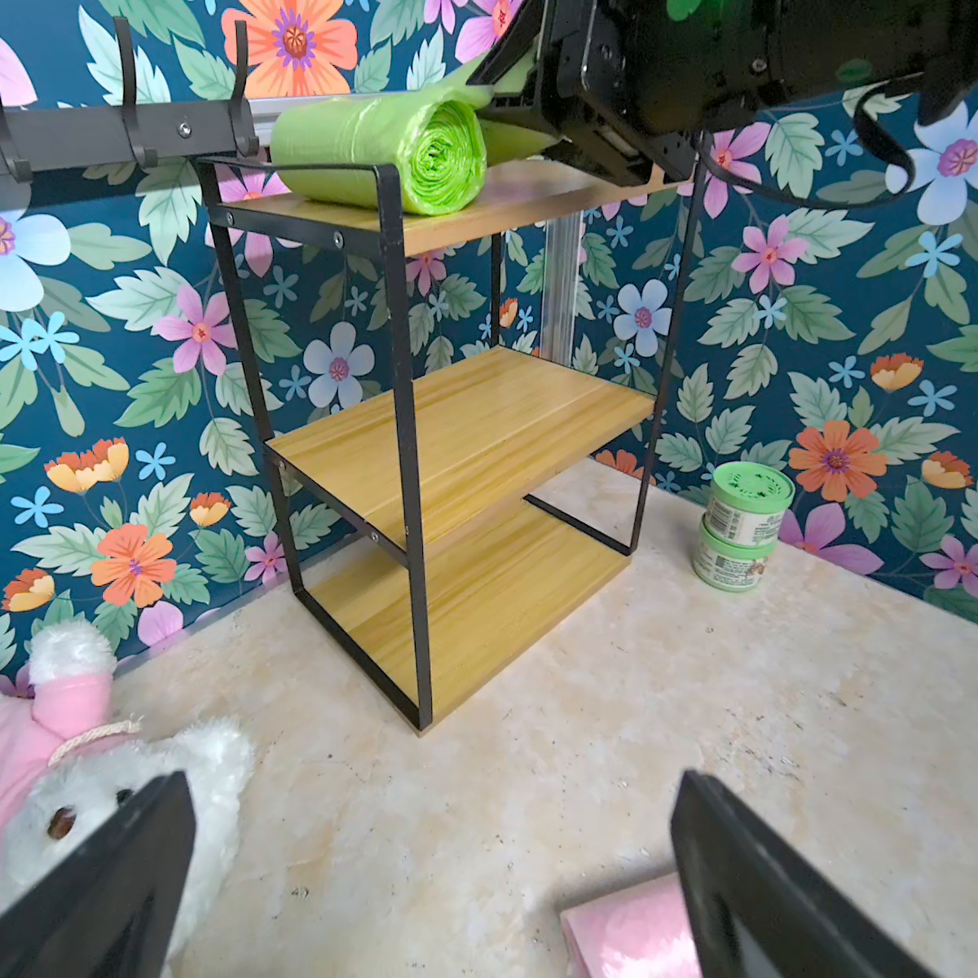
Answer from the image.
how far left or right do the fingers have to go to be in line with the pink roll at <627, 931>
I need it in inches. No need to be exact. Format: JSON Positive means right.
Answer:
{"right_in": 4}
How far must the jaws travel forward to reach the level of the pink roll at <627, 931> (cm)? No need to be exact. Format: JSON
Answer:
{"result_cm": 10}
